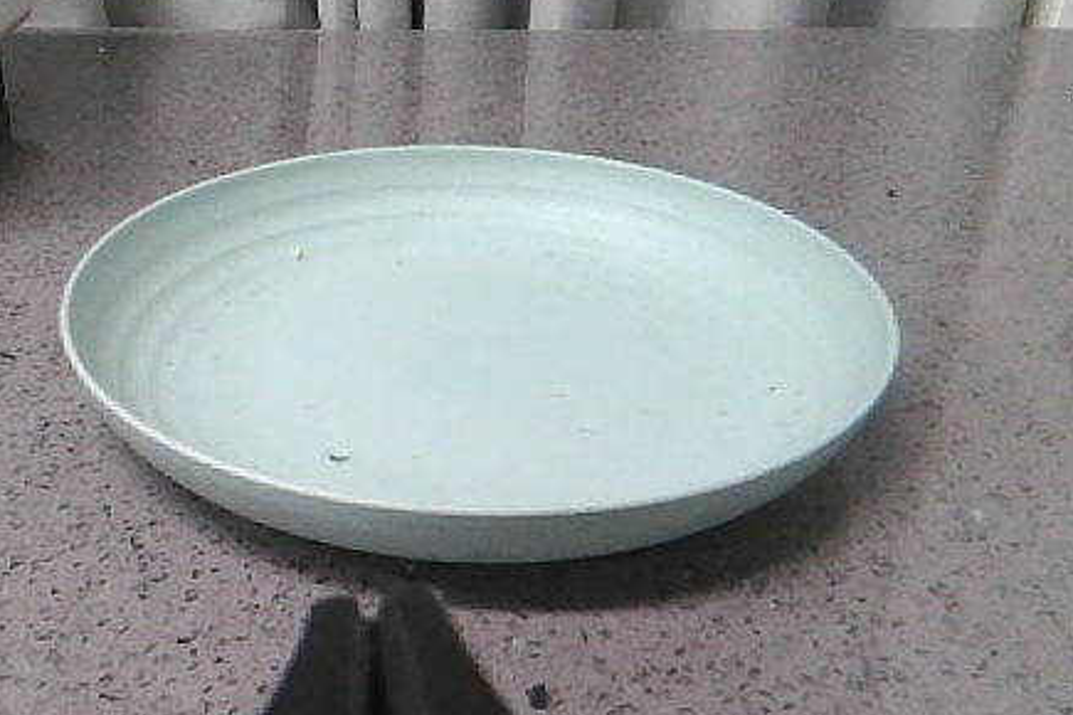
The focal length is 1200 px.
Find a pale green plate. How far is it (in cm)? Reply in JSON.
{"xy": [430, 353], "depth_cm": 31.6}
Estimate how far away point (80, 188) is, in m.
0.433
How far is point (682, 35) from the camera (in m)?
0.625
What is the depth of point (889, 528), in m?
0.256
